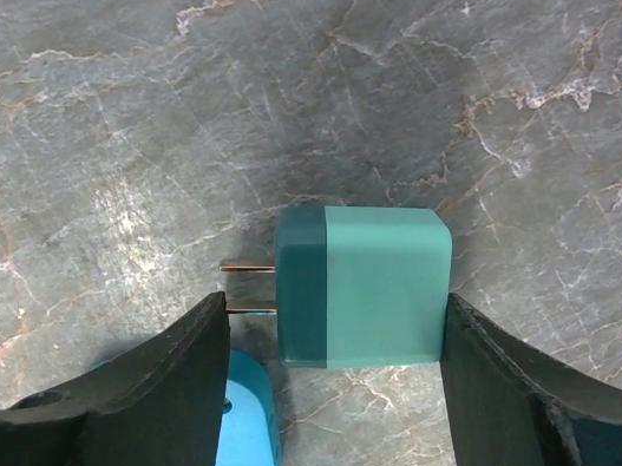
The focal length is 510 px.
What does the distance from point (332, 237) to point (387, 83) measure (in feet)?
0.155

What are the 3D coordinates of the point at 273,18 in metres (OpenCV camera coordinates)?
(-0.010, -0.056, 0.136)

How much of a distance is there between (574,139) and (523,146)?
0.59 inches

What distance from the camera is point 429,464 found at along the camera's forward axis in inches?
7.01

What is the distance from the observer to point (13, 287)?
0.160 m

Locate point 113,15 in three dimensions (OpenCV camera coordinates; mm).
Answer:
(-51, -56, 137)

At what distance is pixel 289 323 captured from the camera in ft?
0.431

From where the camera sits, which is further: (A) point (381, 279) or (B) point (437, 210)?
(B) point (437, 210)

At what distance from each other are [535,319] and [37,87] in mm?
162

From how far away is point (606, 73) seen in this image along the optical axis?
138 mm

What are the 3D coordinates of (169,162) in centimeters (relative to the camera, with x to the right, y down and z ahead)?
(-4.0, -2.0, 14.8)

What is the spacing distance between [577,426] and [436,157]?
0.323 feet

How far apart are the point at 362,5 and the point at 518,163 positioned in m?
0.062

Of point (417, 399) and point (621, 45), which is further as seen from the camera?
point (417, 399)

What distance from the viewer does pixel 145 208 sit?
152 millimetres

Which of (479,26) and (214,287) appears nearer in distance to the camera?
(479,26)

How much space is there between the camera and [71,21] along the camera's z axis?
13.8 centimetres

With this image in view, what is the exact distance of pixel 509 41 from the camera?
0.136 m

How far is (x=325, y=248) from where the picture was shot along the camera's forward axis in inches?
4.97

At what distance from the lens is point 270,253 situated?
155mm

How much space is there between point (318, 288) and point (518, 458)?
0.063 metres
